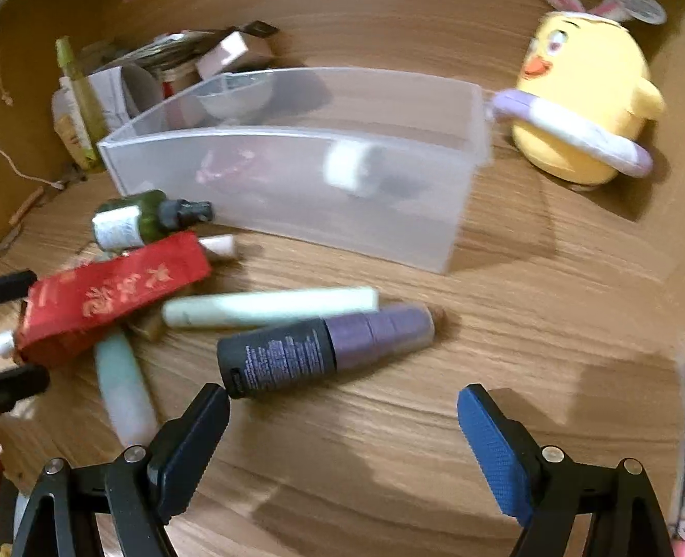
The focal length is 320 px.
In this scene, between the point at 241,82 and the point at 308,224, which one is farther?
the point at 241,82

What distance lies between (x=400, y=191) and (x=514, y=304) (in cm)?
8.6

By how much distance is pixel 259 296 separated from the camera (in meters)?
0.147

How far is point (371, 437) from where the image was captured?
113 mm

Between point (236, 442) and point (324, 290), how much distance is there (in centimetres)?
7.9

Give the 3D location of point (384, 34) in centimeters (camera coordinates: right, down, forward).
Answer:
(5.0, -29.4, 29.6)

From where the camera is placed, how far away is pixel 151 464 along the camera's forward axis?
0.059 m

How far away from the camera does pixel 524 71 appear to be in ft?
0.696

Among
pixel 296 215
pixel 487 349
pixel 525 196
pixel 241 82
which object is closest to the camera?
pixel 487 349

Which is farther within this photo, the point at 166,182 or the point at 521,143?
the point at 521,143

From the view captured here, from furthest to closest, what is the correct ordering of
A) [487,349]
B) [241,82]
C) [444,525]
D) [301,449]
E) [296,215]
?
[241,82], [296,215], [487,349], [301,449], [444,525]

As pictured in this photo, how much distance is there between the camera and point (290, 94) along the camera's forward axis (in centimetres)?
26.9

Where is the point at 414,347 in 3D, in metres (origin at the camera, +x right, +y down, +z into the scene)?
(0.032, 0.030, 0.135)

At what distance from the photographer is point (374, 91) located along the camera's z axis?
243 millimetres

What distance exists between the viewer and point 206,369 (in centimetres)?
13.6

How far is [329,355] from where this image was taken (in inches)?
4.72

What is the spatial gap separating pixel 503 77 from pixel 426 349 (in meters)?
0.347

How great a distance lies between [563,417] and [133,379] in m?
0.200

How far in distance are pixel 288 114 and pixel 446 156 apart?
22.8 centimetres

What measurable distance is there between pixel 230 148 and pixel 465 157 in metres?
0.116

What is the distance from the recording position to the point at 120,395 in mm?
112

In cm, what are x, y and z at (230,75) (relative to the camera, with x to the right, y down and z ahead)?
(-11.4, -21.3, 26.7)

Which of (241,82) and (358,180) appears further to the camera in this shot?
(241,82)
